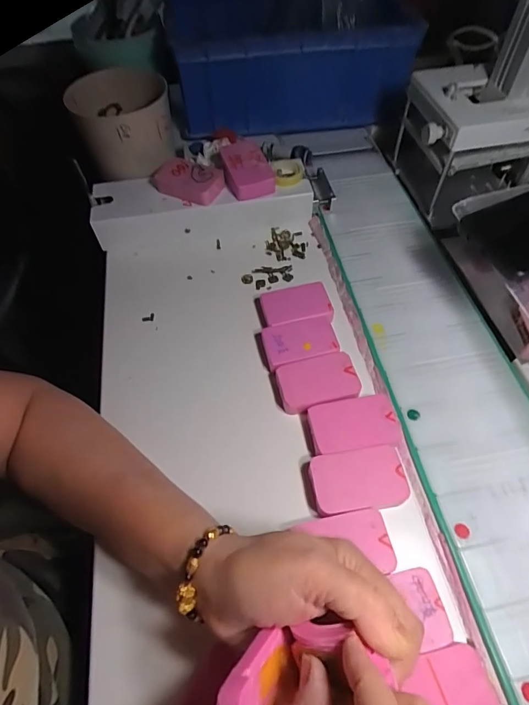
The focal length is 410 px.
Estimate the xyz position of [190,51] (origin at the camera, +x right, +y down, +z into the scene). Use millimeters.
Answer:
(-97, -392, 536)

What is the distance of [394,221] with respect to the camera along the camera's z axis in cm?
49.5

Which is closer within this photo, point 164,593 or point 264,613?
point 264,613

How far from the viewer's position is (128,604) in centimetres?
29.5

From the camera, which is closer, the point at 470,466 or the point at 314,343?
the point at 470,466

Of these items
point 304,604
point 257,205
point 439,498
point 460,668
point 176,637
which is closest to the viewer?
point 304,604

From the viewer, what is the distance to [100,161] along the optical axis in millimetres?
513

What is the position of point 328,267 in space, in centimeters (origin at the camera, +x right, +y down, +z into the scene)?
(7.4, -9.9, 47.7)

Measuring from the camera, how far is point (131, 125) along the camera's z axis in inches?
18.10

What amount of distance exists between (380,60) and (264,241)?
13.05 inches

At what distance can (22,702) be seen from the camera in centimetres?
21.9

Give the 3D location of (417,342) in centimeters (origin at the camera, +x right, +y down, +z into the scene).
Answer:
(14.8, -0.9, 39.9)

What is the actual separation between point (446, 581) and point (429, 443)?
0.102m

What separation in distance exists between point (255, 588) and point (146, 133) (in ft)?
1.578

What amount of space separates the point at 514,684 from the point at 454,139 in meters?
0.465

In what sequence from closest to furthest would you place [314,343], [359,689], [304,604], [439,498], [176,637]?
[359,689], [304,604], [176,637], [439,498], [314,343]

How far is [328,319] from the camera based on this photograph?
1.352 ft

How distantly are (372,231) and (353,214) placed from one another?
0.038 m

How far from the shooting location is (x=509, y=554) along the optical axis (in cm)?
29.7

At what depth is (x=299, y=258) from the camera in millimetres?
486

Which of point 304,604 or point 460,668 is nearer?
point 304,604

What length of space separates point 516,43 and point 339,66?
230 millimetres

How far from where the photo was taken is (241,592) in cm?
21.0
